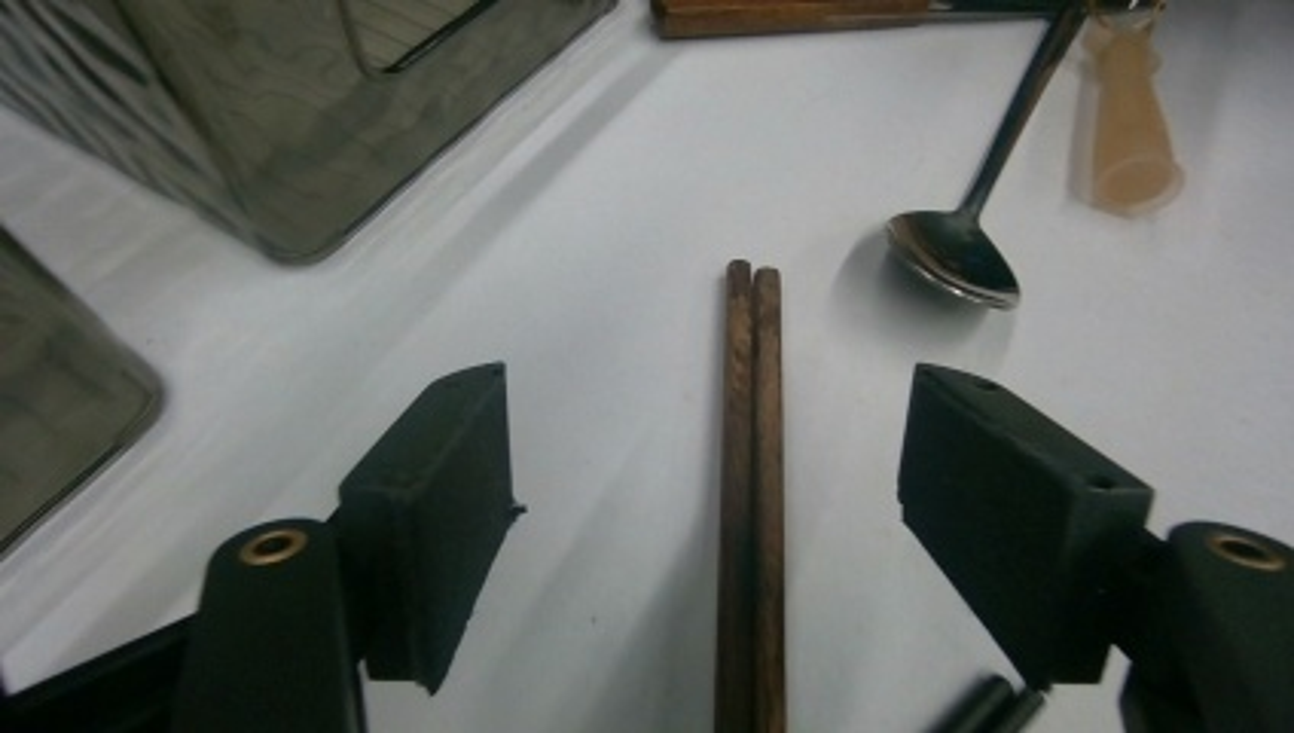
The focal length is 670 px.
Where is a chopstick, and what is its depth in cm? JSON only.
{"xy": [752, 545], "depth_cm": 13.3}
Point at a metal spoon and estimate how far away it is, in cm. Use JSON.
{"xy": [941, 242], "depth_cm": 16.9}
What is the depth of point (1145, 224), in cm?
19.4
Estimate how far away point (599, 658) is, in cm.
12.1
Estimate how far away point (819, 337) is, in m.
0.162
